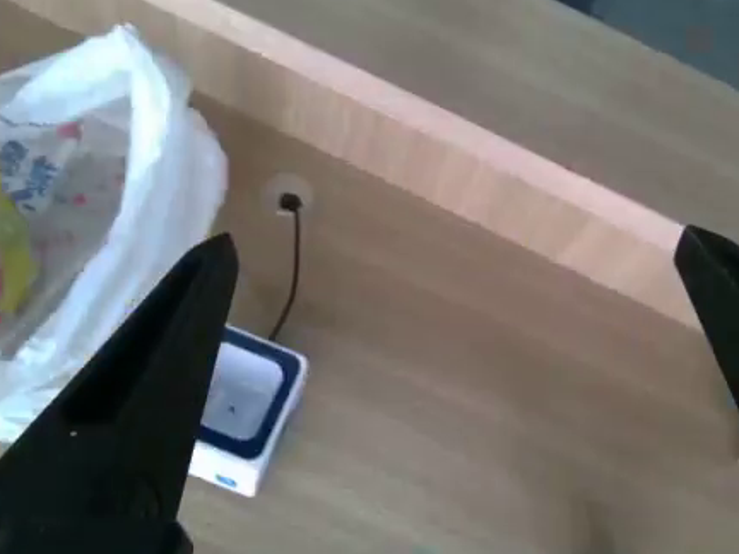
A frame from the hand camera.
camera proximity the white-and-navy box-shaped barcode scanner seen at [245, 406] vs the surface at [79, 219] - the white-and-navy box-shaped barcode scanner seen at [245, 406]
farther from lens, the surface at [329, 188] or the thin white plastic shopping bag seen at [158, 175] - the surface at [329, 188]
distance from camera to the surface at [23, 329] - 49.4 centimetres
